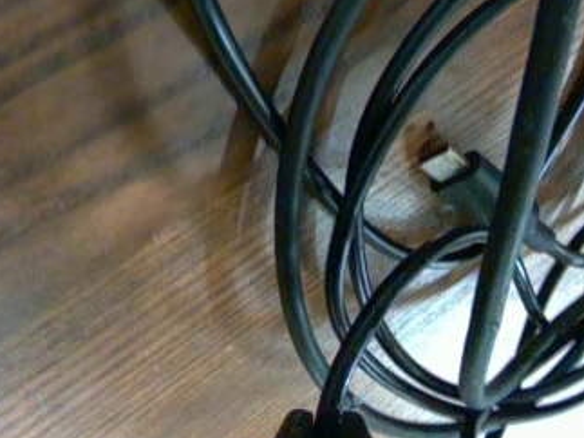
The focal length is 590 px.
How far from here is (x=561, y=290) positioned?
172 mm

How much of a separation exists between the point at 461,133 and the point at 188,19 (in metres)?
0.063

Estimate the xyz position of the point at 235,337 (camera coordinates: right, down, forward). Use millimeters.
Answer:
(-10, 22, 111)

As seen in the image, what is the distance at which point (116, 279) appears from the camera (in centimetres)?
9.2

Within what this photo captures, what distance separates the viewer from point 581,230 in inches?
6.36

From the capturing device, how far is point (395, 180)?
115 millimetres

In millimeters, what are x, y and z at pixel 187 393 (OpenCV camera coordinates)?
(-20, 33, 112)

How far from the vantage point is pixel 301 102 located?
0.089m

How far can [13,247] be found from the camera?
0.265 feet

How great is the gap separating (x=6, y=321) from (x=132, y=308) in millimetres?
18

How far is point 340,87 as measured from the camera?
0.318ft

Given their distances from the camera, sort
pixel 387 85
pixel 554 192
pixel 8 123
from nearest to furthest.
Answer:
pixel 8 123
pixel 387 85
pixel 554 192

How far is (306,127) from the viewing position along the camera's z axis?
91 millimetres

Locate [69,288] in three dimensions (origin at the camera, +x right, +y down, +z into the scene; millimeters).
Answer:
(-32, 10, 88)

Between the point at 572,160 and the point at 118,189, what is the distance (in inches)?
4.56

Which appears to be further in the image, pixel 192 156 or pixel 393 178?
pixel 393 178

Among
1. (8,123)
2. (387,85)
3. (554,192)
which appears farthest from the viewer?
(554,192)

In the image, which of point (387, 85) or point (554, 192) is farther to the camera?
point (554, 192)

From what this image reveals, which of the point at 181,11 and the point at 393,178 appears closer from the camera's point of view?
the point at 181,11

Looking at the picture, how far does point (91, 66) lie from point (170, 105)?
0.012 m

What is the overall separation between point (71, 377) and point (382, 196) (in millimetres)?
63

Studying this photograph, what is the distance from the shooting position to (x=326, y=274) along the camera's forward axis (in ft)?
0.365

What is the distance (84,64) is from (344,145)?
1.79 inches
